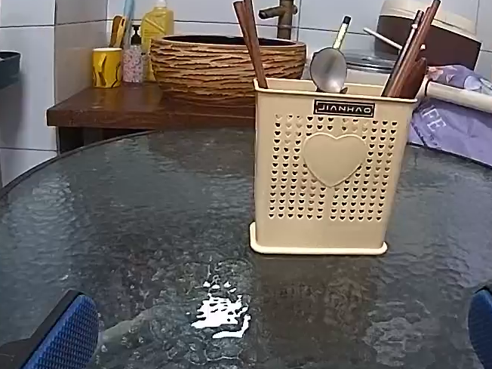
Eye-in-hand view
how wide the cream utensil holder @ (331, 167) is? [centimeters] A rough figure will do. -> 13 centimeters
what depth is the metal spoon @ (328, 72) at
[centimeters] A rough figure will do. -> 41 centimeters
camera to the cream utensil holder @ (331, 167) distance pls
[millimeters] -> 411 millimeters
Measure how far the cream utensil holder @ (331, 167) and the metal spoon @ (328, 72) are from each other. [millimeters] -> 86 millimeters
